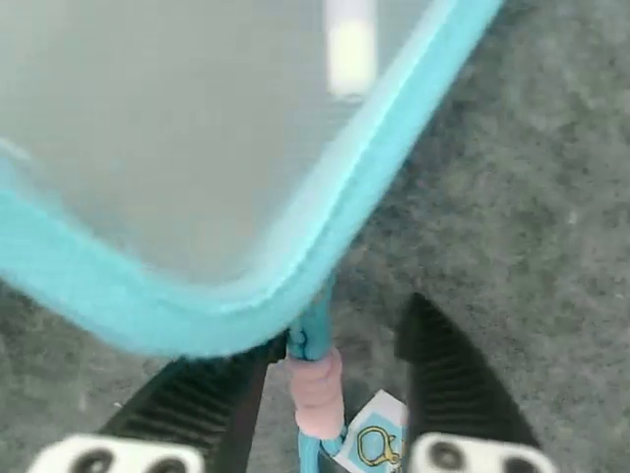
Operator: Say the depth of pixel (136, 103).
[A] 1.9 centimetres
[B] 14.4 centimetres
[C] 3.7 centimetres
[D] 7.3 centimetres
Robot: [B] 14.4 centimetres
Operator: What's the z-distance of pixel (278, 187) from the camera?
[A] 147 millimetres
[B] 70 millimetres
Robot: [A] 147 millimetres
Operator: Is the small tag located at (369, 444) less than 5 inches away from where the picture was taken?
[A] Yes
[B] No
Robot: [B] No
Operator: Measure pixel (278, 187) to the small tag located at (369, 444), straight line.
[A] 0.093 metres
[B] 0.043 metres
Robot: [A] 0.093 metres
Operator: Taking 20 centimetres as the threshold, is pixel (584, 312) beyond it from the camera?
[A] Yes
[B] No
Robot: [B] No
